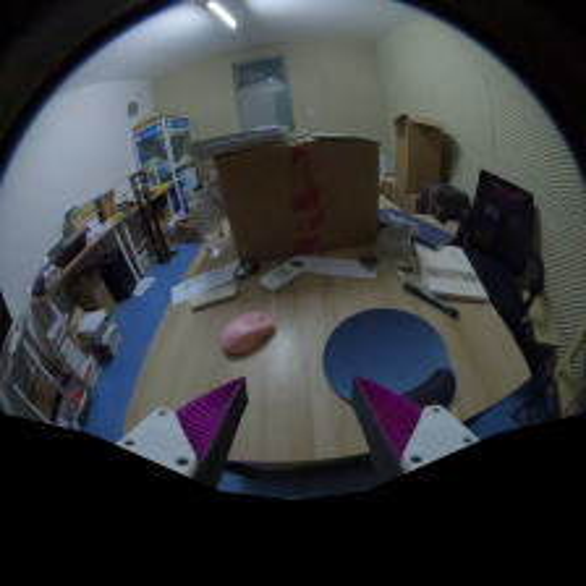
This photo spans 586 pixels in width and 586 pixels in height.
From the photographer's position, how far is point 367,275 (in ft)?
1.76

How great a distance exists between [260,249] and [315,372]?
1.250 ft

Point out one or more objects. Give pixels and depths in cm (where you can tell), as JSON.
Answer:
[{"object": "notebook", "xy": [451, 270], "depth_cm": 49.2}, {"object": "large cardboard box", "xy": [296, 194], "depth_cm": 53.0}, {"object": "pink mouse", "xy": [249, 333], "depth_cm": 39.8}, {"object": "dark monitor", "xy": [503, 231]}, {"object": "round wooden table", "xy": [289, 367], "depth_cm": 36.7}, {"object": "dark blue round mouse mat", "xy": [391, 349], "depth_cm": 36.2}]

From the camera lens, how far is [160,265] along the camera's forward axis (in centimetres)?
229.4

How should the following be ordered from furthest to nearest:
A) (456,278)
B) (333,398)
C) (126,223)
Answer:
1. (126,223)
2. (456,278)
3. (333,398)

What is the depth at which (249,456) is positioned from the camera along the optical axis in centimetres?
25.1

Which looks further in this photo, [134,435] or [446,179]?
[446,179]

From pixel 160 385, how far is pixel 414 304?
536mm

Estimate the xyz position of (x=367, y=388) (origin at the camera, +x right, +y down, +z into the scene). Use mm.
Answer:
(46, 60, 129)

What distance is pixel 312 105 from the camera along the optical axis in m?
2.68

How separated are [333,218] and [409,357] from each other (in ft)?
1.32

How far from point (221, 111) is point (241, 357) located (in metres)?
4.03

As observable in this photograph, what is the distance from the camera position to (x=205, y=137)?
9.810 feet

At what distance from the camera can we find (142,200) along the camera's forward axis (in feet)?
6.79

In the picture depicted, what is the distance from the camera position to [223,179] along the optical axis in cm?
48.1

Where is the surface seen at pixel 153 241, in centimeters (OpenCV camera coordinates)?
(-164.9, -59.3, 227.8)

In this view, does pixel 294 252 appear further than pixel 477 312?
Yes

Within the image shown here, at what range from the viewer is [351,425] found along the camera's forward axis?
0.901ft
